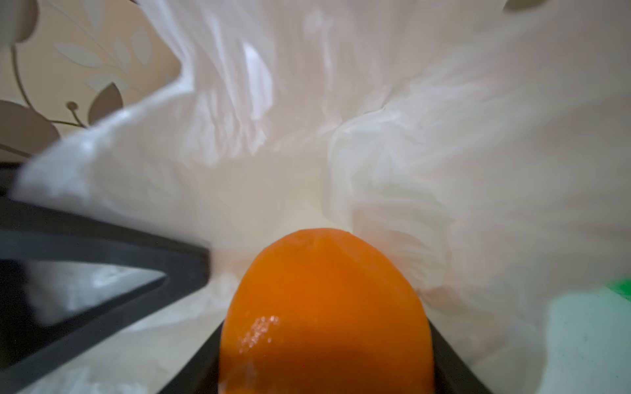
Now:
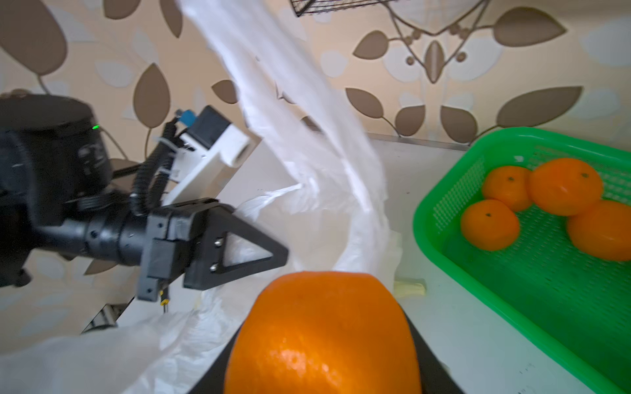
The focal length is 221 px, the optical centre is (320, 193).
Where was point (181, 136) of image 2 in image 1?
moved
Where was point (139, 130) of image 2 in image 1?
out of view
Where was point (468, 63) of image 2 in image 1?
out of view
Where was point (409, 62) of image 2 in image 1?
out of view
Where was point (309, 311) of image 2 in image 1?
moved
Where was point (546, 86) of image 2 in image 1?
out of view
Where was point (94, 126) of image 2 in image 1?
moved
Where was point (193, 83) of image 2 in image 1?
out of view
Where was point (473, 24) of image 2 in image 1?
out of view
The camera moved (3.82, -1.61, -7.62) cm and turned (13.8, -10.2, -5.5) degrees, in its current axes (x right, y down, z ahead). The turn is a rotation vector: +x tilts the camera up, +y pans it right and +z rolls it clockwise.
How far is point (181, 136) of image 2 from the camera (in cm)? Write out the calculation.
Same point in image 1: it moved, so can't triangulate
Depth by eye ≈ 20.2 cm
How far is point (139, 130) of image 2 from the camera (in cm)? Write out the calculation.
Same point in image 1: out of view, so can't triangulate
Depth by eye ≈ 58.7 cm
